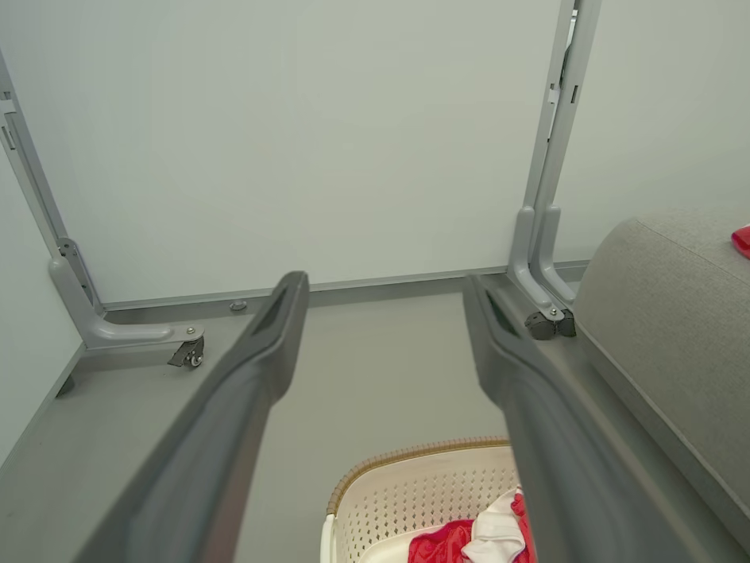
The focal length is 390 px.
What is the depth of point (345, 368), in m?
0.763
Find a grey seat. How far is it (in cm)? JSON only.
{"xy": [739, 366], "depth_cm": 42.3}
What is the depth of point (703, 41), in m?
0.755
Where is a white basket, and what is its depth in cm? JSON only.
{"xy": [424, 486], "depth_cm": 47.2}
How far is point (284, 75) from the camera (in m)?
0.659
